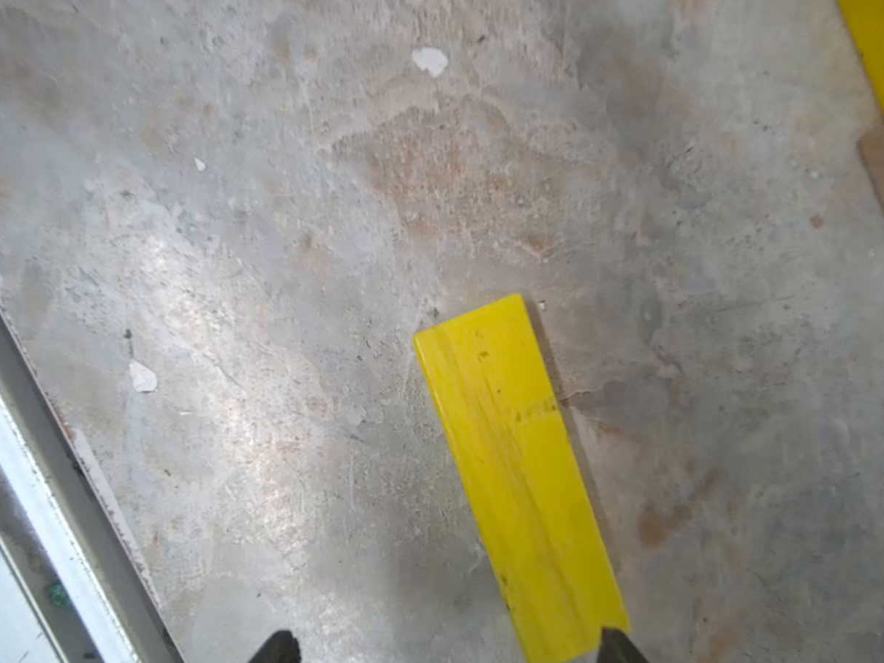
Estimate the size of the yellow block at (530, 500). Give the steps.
Physical span ≈ 9.0 cm
Opposite edges: (466, 315), (584, 653)
Span in pixels = sqrt((584 - 466)^2 + (653 - 315)^2) = 358 px
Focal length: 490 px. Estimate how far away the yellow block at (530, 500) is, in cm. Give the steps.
Distance = focal length * physical span / span in pixels = 490 * 9.0 / 358 = 12.3 cm
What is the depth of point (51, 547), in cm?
13.6
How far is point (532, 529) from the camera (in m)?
0.130
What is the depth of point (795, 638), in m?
0.153
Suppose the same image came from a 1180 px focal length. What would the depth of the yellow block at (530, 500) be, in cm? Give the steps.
Distance = focal length * physical span / span in pixels = 1180 * 9.0 / 358 = 29.7 cm
